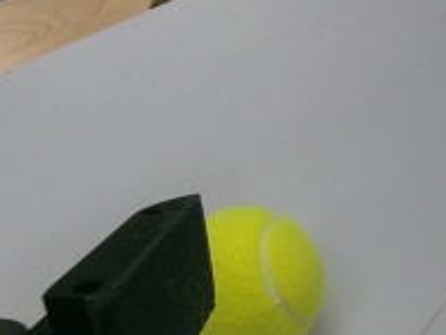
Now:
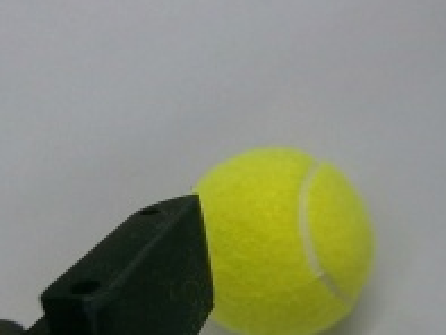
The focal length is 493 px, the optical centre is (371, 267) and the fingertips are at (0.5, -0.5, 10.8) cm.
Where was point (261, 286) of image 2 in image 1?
[232, 312]
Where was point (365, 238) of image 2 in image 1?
[316, 273]
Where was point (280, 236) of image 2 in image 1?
[246, 273]
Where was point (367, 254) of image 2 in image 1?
[319, 286]
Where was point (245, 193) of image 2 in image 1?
[218, 241]
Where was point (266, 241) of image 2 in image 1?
[235, 277]
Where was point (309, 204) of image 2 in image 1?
[268, 248]
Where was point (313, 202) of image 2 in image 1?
[272, 246]
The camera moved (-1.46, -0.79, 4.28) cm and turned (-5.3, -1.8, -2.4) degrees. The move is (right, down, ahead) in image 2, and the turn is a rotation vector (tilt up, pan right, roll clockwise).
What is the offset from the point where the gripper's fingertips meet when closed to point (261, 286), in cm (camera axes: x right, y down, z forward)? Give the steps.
Match in image 1: (232, 312)
Lens distortion: small
With the camera's turn undone = (232, 312) rotated by (5.3, 1.8, 2.4) degrees = (248, 261)
Disparity in y = 261 - 286 = -25 px
Pixels from centre = 261 - 267 = -6 px
Depth = (focal length * move down - pixels from centre * move ahead) / disparity = (493 * (-0.79) - (-6) * 4.28) / (-25) = (-389.47 - (-25.68)) / (-25) = -363.79 / (-25) = 14.6 cm
Right of the camera = (x - centre x) * depth / focal length = (261 - 371) * 14.6 / 493 = -3.3 cm
Down from the camera = (y - centre y) * depth / focal length = (286 - 267) * 14.6 / 493 = 0.6 cm
From the fingertips = (right, down, depth) - fingertips = (-3.3, 0.6, 14.6) - (0.5, -0.5, 10.8) = (-3.8, 1.1, 3.8) cm
Between the fingers? no
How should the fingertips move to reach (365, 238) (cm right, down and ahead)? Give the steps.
Match in image 1: (316, 273)
Lens distortion: small
With the camera's turn undone = (316, 273) rotated by (5.3, 1.8, 2.4) degrees = (332, 225)
Disparity in x = 332 - 365 = -33 px
Pixels from centre = 332 - 371 = -39 px
Depth = (focal length * move right - pixels from centre * move ahead) / disparity = (493 * (-1.46) - (-39) * 4.28) / (-33) = (-719.78 - (-166.92)) / (-33) = -552.86 / (-33) = 16.8 cm
Right of the camera = (x - centre x) * depth / focal length = (365 - 371) * 16.8 / 493 = -0.2 cm
Down from the camera = (y - centre y) * depth / focal length = (238 - 267) * 16.8 / 493 = -1.0 cm
From the fingertips = (right, down, depth) - fingertips = (-0.2, -1.0, 16.8) - (0.5, -0.5, 10.8) = (-0.7, -0.5, 6.0) cm
Between the fingers? no
